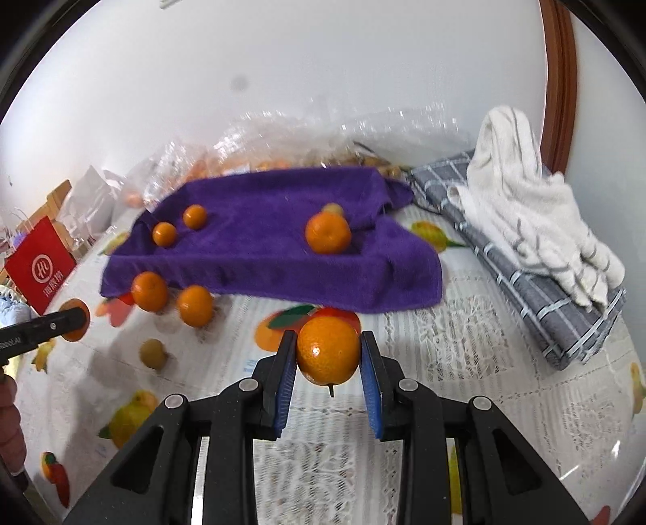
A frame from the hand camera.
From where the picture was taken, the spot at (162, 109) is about 38.5cm away.
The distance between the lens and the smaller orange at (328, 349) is 10.3cm.
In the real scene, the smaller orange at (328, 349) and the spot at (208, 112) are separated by 54.4cm, point to point.
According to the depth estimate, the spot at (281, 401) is 7.5cm from the camera.
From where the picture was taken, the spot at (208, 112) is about 40.0cm away.
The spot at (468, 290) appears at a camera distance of 20.4cm.
